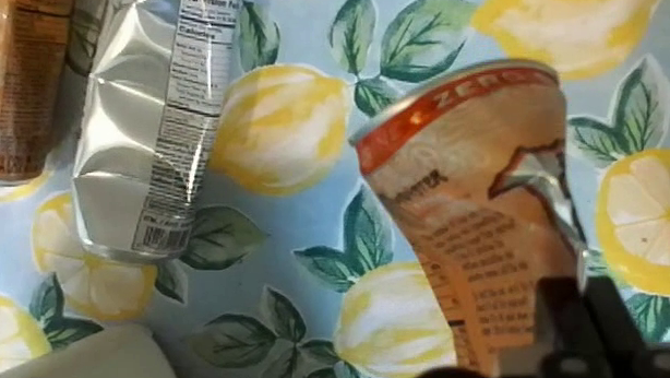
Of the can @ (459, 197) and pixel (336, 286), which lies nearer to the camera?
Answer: the can @ (459, 197)
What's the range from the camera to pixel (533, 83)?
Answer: 17 cm
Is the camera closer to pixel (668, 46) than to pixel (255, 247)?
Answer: yes
